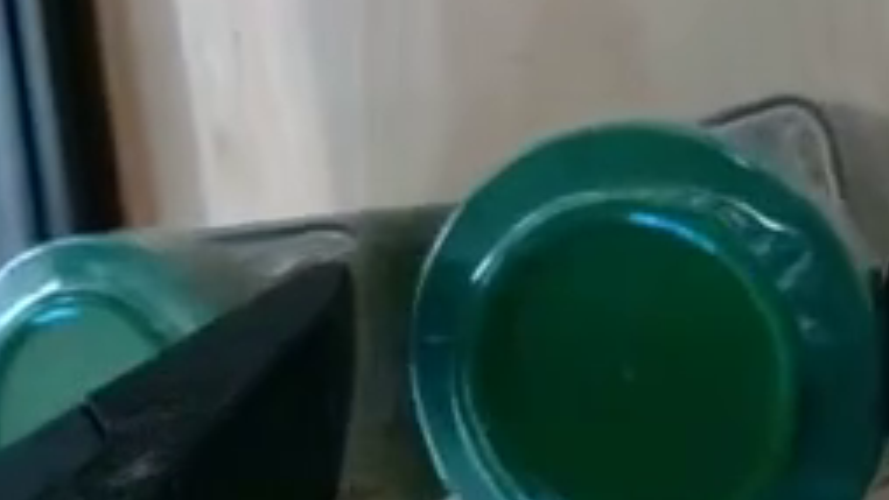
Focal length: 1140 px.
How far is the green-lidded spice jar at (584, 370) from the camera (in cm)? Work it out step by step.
True size ≈ 4.3 cm
Edge pixels: (414, 370), (883, 370)
Apparent size = 883 - 414 = 469 px
Distance from the camera = focal length * true size / apparent size = 1140 * 4.3 / 469 = 10.5 cm
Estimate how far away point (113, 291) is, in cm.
12.0
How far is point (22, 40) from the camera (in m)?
0.317
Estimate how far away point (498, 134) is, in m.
0.222
